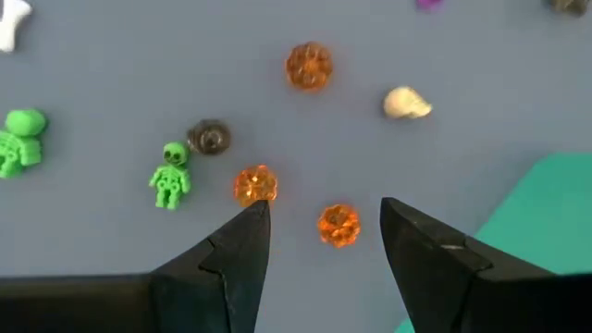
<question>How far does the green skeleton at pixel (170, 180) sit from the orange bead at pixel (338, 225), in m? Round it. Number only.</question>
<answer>0.09</answer>
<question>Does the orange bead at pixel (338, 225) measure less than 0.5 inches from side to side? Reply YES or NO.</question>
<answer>NO</answer>
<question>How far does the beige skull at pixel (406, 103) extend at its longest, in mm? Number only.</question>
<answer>23</answer>
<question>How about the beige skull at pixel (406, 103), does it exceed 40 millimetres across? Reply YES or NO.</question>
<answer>NO</answer>
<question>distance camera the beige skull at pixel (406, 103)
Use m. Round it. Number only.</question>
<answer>0.15</answer>
